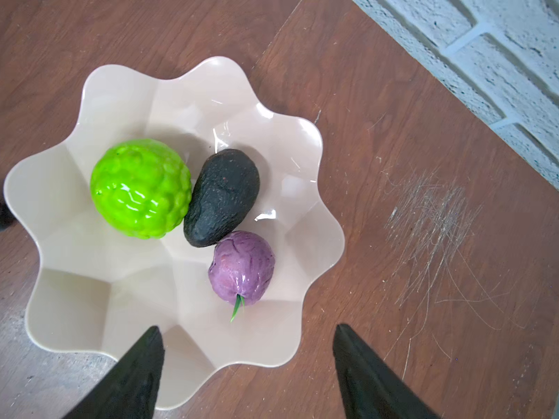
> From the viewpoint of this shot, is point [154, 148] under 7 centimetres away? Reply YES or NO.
NO
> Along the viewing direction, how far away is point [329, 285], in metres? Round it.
It's roughly 0.29 metres from the lens.
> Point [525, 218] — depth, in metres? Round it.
About 0.41 metres from the camera.
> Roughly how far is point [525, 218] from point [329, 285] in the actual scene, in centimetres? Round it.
It comes to 34 centimetres.
